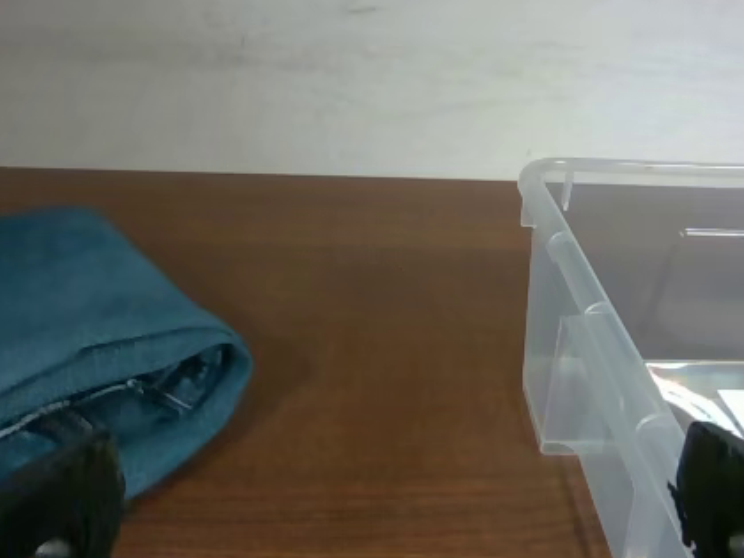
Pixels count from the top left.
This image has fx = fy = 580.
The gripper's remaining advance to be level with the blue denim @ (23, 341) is 16.7 cm.
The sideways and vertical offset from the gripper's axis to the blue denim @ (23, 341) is 19.2 cm left and 9.4 cm down.
